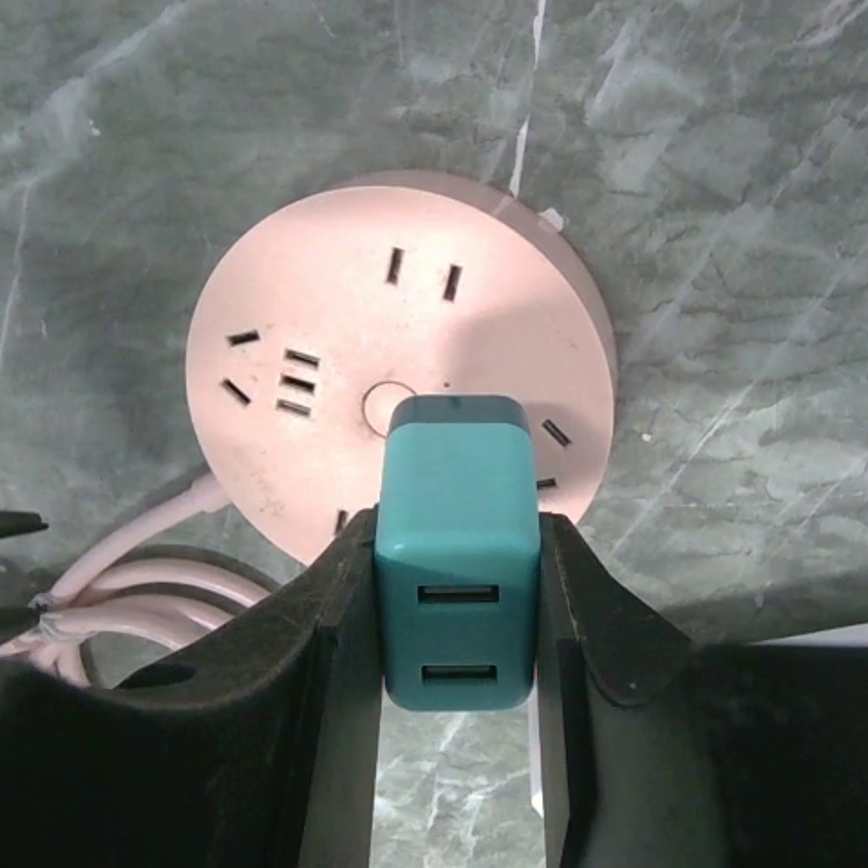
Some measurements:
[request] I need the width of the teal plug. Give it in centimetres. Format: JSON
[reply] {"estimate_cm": 2.4}
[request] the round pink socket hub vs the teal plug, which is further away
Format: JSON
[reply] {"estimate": "round pink socket hub"}
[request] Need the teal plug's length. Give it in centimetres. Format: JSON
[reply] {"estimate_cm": 5.5}
